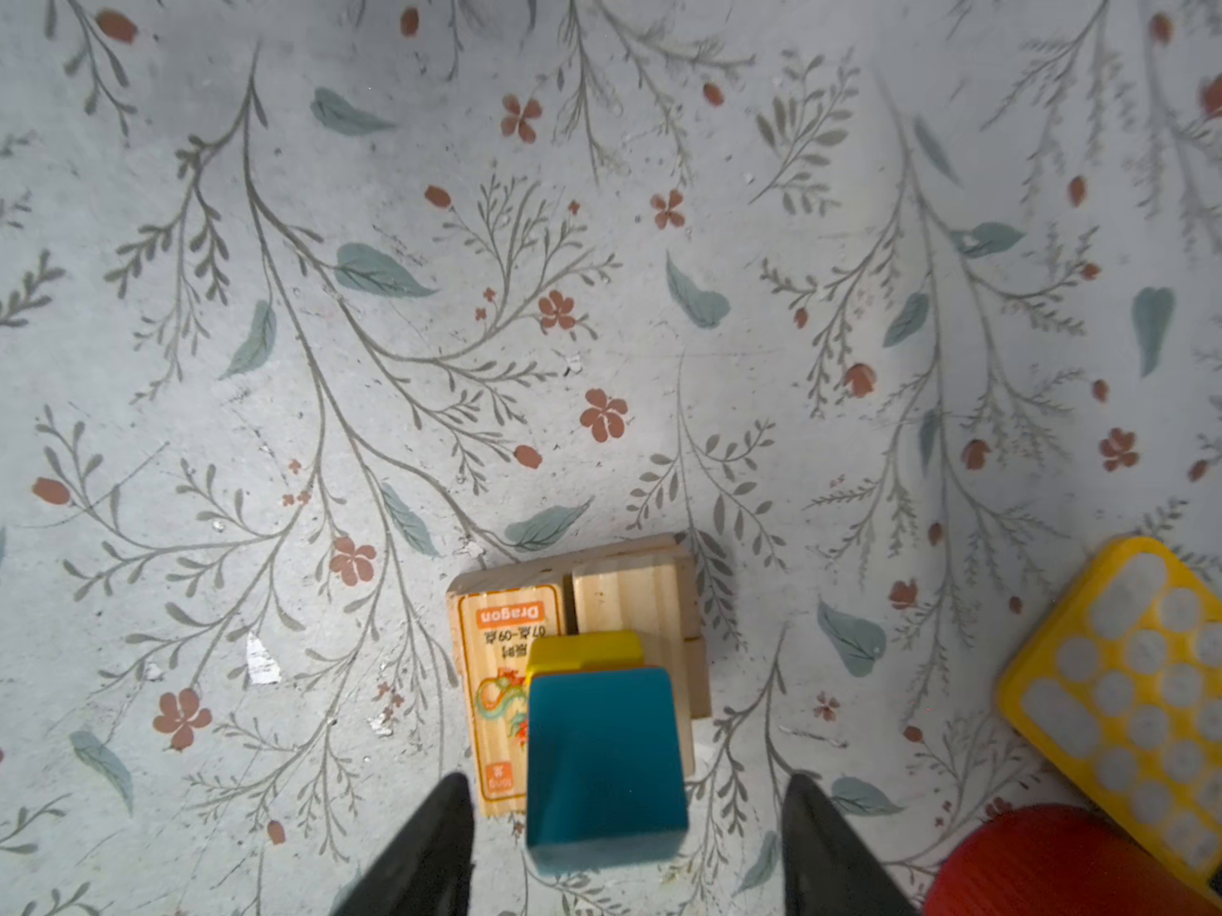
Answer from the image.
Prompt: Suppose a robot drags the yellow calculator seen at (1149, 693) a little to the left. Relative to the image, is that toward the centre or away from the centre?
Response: Toward the centre

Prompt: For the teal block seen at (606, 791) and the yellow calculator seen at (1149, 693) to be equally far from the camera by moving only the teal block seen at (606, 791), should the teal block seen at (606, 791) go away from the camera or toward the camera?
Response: Away from the camera

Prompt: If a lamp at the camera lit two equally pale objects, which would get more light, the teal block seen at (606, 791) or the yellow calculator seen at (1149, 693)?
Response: The teal block

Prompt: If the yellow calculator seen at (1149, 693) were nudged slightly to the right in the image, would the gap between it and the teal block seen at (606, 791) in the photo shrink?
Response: No

